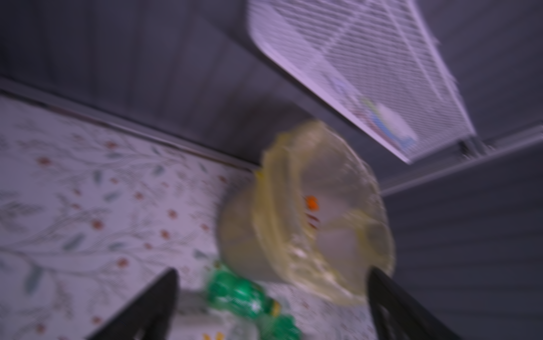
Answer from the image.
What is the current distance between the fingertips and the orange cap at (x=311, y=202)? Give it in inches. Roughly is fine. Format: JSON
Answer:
{"result_in": 16}
